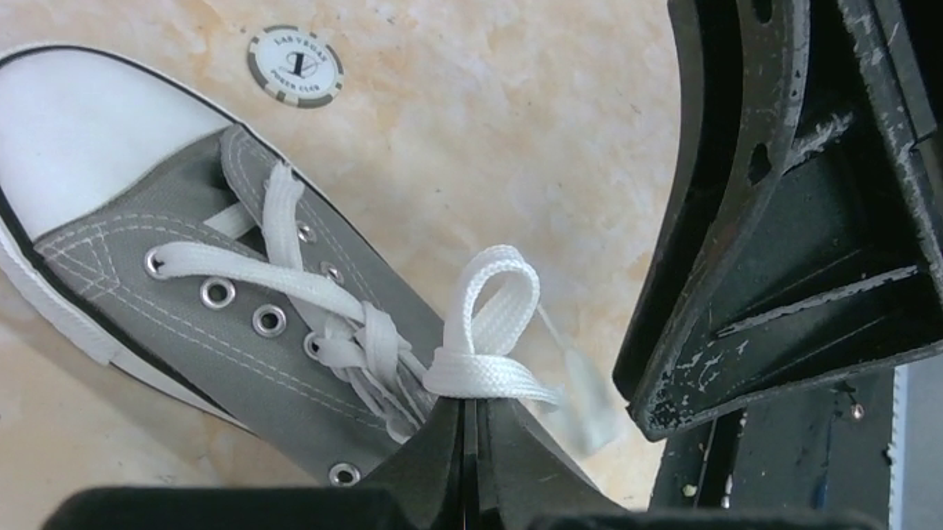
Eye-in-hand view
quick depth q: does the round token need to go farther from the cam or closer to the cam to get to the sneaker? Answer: closer
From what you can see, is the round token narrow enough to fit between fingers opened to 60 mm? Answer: yes
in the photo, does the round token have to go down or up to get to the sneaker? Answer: down
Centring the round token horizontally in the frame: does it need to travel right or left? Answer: right
